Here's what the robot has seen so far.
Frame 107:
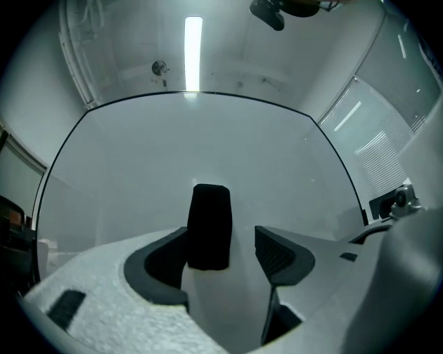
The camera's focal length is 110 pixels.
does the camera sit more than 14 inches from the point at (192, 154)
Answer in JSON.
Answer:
{"value": false}
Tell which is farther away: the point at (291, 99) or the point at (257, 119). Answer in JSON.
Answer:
{"value": "point at (291, 99)"}
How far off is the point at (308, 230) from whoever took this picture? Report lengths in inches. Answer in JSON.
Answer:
{"value_in": 6.5}
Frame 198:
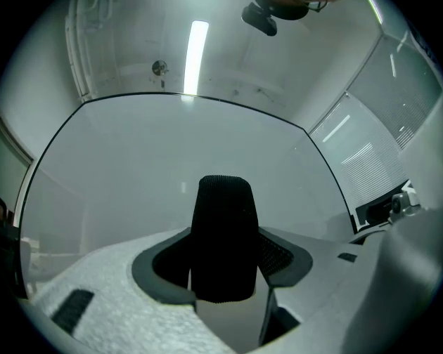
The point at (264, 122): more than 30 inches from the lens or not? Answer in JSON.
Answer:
{"value": false}
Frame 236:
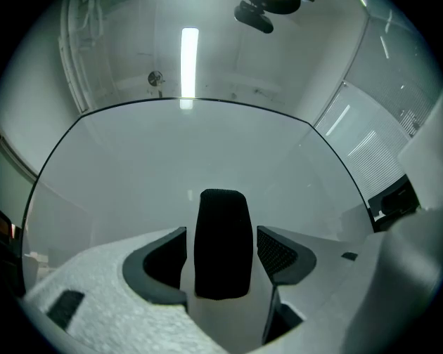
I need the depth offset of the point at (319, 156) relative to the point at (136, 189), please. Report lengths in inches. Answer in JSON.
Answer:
{"value_in": 6.1}
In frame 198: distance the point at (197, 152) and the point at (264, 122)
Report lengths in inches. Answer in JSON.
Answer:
{"value_in": 12.8}
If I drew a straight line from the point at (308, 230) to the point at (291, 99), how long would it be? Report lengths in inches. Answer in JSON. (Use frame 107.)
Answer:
{"value_in": 94.8}
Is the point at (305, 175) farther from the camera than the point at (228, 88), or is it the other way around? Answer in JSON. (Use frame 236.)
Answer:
{"value": "point at (228, 88)"}
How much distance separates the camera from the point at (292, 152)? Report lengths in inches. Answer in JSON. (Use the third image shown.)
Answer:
{"value_in": 9.7}
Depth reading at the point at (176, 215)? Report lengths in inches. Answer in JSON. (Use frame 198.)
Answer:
{"value_in": 5.6}
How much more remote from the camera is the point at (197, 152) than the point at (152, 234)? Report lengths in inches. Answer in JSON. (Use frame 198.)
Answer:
{"value_in": 3.5}
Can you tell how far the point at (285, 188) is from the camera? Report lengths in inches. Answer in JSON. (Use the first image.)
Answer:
{"value_in": 8.0}
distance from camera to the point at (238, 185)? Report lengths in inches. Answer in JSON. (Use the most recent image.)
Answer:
{"value_in": 6.3}
